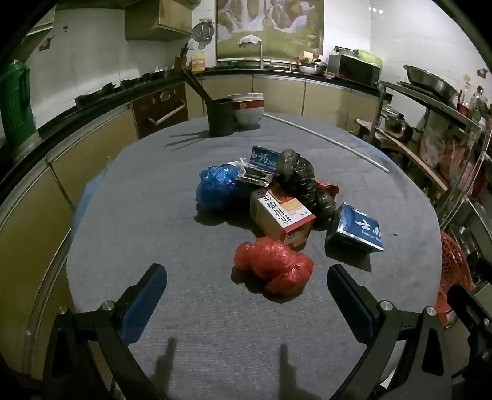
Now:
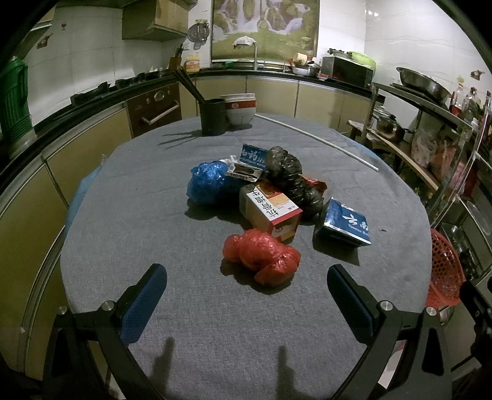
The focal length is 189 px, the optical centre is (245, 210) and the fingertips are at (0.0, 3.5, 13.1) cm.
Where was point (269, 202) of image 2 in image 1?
[281, 208]
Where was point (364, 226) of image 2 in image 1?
[377, 232]
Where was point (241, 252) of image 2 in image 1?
[253, 262]
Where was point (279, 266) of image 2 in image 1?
[292, 276]
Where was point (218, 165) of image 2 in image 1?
[227, 168]
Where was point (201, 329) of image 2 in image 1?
[211, 339]
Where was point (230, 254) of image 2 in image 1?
[241, 263]
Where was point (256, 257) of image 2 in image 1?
[268, 266]
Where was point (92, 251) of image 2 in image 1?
[98, 257]
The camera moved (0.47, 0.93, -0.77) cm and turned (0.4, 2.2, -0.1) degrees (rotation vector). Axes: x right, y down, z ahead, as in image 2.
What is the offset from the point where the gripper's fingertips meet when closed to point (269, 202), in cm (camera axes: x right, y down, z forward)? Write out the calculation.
Match in image 1: (281, 208)
Lens distortion: small
Without the rotation = (281, 208) rotated by (-0.4, -2.2, 0.1) degrees = (274, 209)
Disparity in y = 209 - 202 = 7 px, too small to triangulate
Estimated depth: about 24.1 cm
Right of the camera = (x - centre x) * depth / focal length = (269 - 245) * 24.1 / 189 = 3.1 cm
Down from the camera = (y - centre y) * depth / focal length = (202 - 210) * 24.1 / 189 = -1.0 cm
Offset = (right, down, depth) - fingertips = (3.1, -1.0, 24.1) - (0.0, 3.5, 13.1) = (3.1, -4.5, 11.0) cm
If I closed now, would that point be between the fingertips? no
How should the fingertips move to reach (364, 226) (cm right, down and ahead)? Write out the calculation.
Match in image 1: (377, 232)
Lens distortion: too large to triangulate
Estimated depth: about 22.4 cm
Right of the camera: about 16.6 cm
Down from the camera: about 2.3 cm
Offset = (right, down, depth) - fingertips = (16.6, 2.3, 22.4) - (0.0, 3.5, 13.1) = (16.6, -1.2, 9.3) cm
If I closed now, would that point be between the fingertips? no
